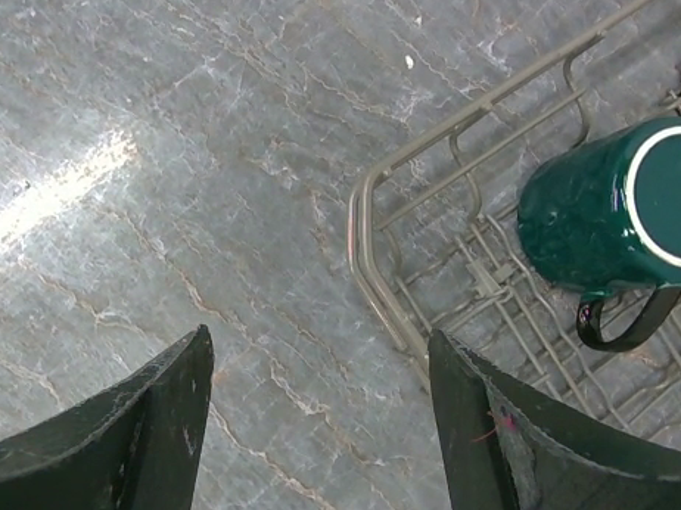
Operator: When laying out callouts, which side of the green mug, left or right, is farther from the gripper?
Robot: Right
Operator: After spinning the image half a turn, is the green mug on the right-hand side?
Robot: No
